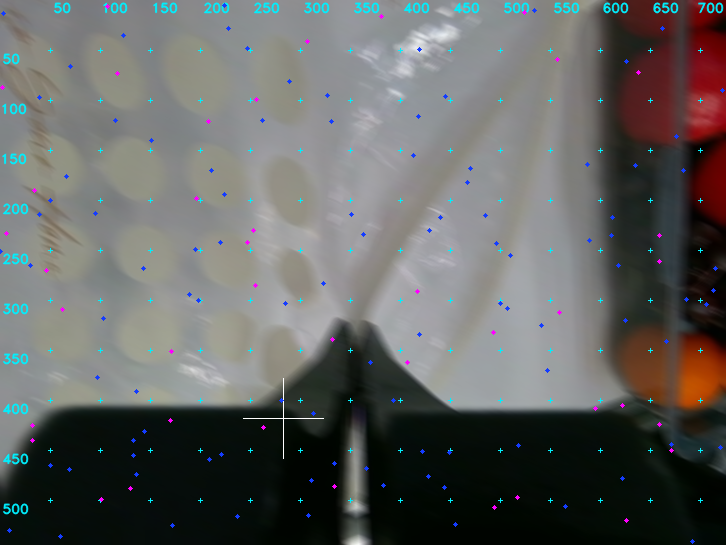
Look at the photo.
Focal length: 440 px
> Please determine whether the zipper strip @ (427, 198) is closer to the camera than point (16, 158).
No
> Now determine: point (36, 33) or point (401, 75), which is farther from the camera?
Point (401, 75)
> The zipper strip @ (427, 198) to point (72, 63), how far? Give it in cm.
23.2 cm
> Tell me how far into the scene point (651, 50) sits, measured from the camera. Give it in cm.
29.6 cm
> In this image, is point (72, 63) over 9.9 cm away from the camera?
Yes
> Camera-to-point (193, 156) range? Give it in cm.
26.7 cm
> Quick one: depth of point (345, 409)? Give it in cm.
7.9 cm
